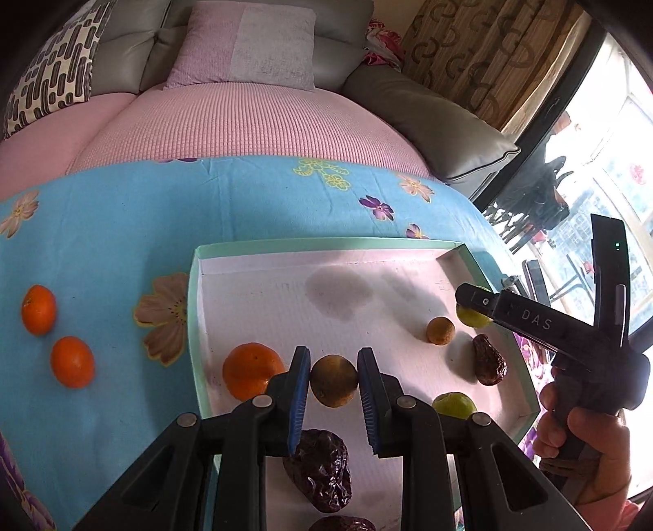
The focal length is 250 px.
1. Distance to the point at (449, 191) exceeds distance to the point at (445, 370) by how much (cm)?
23.8 cm
2. Estimate depth: the point at (496, 378). Give it in cm.
18.5 cm
3. If you measured straight from the point at (445, 370) to the point at (236, 134) with a ruler, what would you get (cm)?
40.6 cm
4. Along the viewing direction, how far away is the point at (124, 247) (cm)?
15.8 cm
